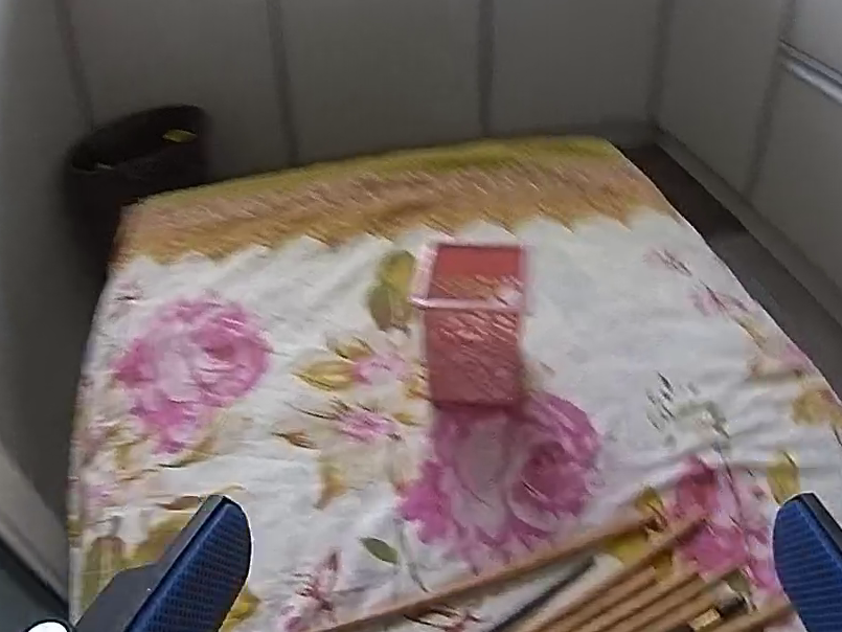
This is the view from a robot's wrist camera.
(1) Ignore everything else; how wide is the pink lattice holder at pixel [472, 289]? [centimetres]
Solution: 6.8
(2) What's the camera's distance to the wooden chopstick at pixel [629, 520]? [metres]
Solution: 0.405
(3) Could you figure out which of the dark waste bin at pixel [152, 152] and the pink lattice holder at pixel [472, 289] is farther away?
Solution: dark waste bin
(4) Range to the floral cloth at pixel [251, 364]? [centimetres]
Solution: 48.7
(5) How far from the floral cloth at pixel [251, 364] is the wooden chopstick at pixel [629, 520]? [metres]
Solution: 0.313
